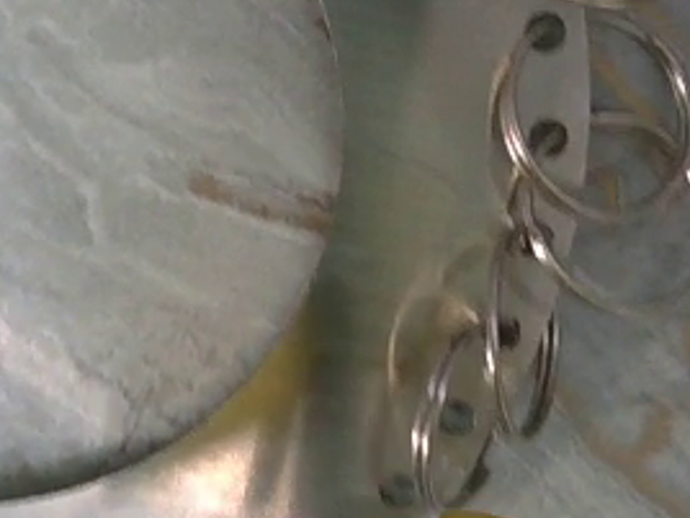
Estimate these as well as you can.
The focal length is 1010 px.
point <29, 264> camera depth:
4.5 inches
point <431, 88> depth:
4.3 inches
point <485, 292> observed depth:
4.6 inches
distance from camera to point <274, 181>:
4.4 inches
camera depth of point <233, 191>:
4.4 inches
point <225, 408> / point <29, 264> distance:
1.1 inches
